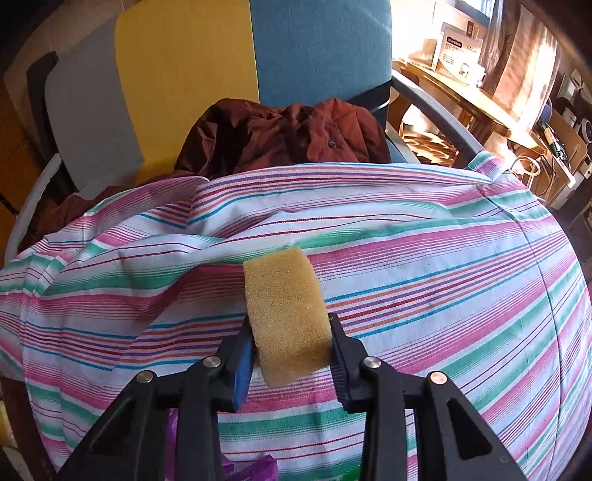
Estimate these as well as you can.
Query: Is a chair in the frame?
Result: Yep
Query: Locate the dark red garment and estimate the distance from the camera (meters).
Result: (288, 137), 0.277 meters
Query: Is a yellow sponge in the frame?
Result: Yep
